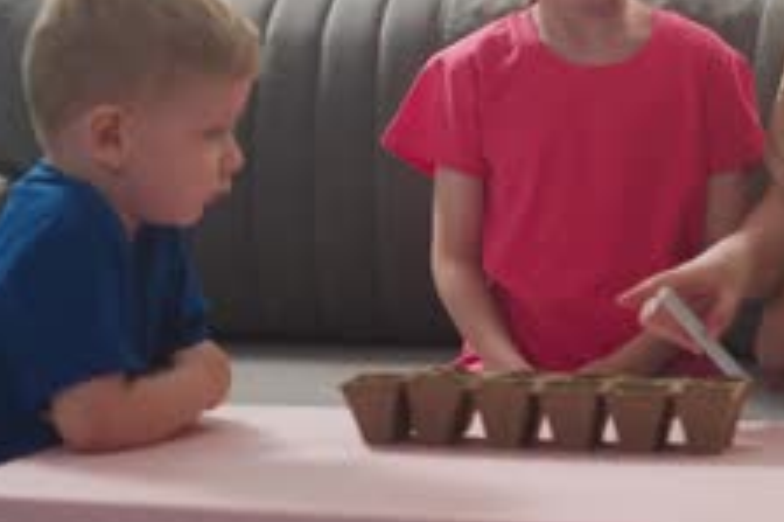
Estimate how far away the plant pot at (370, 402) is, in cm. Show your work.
Edges: (374, 369), (374, 446)
Real size: about 5.1 cm
Apparent size = 446 - 369 = 77 px
Focal length: about 2590 px
Distance = focal length * real size / apparent size = 2590 * 5.1 / 77 = 171.5 cm
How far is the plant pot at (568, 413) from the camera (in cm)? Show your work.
Edges: (573, 376), (574, 451)
Real size: about 4.8 cm
Apparent size = sqrt((574 - 573)^2 + (451 - 376)^2) = 75 px
Distance = focal length * real size / apparent size = 2590 * 4.8 / 75 = 165.8 cm
